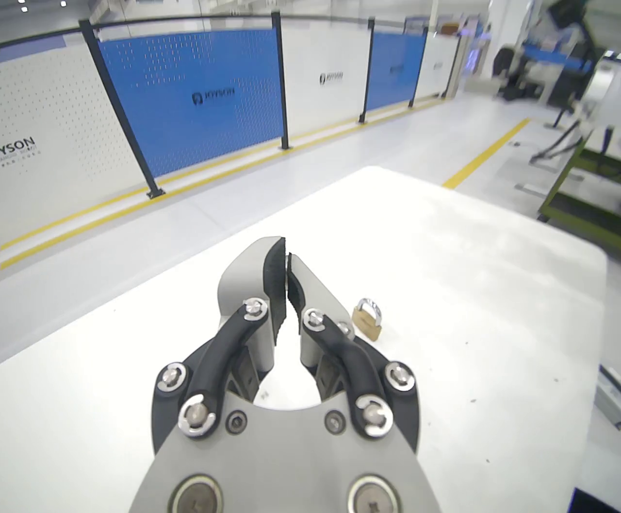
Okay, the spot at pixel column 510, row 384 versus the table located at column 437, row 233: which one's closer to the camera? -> spot at pixel column 510, row 384
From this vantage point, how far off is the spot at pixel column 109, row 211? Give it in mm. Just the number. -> 1710
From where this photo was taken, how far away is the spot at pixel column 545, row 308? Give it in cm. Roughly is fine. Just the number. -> 35
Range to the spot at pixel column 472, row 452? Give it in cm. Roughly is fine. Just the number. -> 23
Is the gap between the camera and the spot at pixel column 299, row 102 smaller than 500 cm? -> yes
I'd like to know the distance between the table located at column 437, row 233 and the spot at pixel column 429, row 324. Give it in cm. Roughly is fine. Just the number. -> 23
